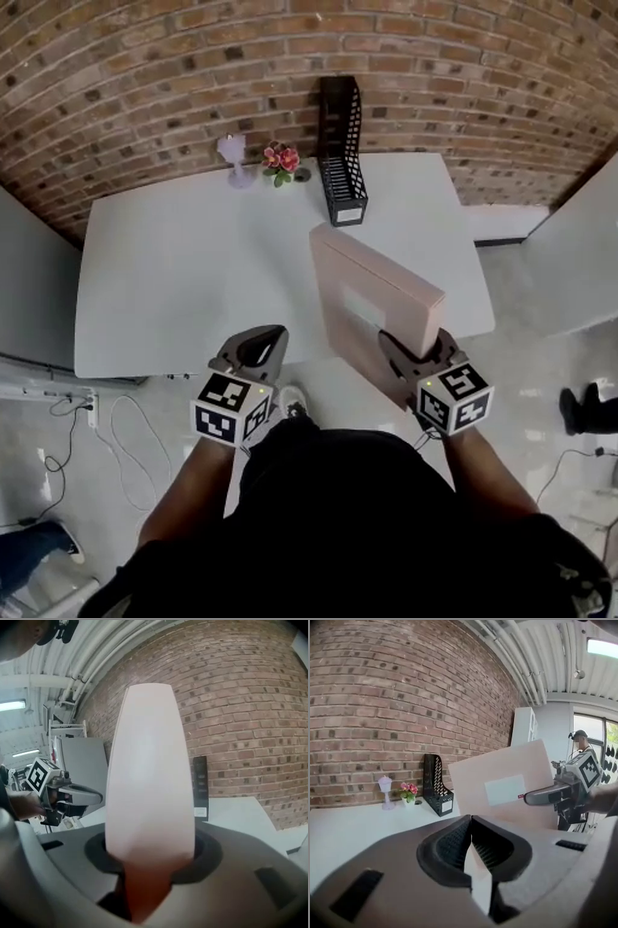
Compute the norm of the vector from the point at (389, 823) to the folder at (503, 783). Answer in m.

About 0.522 m.

For my depth test, please say which of the point at (501, 729) and the folder at (503, 783) is the farther object.

The point at (501, 729).

What is the distance between the camera and the point at (552, 727) (m)?

About 1.544 m.

please estimate depth for the point at (479, 684)
Answer in m.

About 0.717 m.

